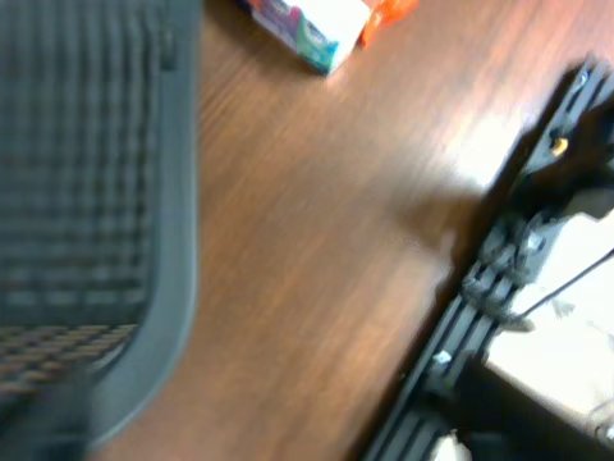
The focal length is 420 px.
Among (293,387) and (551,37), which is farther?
(551,37)

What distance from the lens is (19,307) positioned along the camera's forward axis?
0.381 m

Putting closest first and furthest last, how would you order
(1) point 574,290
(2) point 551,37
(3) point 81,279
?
(3) point 81,279
(1) point 574,290
(2) point 551,37

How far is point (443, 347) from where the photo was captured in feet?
1.401

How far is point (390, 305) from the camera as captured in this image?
1.470 feet

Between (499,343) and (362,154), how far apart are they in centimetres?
25.6

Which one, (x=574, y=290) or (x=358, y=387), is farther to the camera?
(x=574, y=290)

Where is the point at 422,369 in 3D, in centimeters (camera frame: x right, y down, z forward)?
(11.8, 14.1, 42.4)

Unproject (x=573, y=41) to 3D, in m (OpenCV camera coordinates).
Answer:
(0.344, -0.243, 0.537)

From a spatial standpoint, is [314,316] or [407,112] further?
[407,112]

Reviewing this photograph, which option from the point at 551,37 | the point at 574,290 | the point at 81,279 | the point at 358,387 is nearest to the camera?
the point at 81,279

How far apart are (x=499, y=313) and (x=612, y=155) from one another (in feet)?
0.621

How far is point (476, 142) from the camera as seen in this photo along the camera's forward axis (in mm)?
495

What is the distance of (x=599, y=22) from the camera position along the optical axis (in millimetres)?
547

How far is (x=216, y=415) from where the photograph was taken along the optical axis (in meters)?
0.408

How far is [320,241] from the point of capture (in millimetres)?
451

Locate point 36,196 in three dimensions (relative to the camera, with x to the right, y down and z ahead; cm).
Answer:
(-26.4, -3.3, 39.8)

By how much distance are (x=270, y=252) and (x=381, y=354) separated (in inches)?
6.23

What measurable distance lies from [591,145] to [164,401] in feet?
1.482

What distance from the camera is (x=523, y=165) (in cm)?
48.8

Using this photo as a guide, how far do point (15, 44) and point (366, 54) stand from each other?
38.1 cm

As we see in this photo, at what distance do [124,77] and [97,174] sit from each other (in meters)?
0.109

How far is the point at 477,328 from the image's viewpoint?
43.8cm
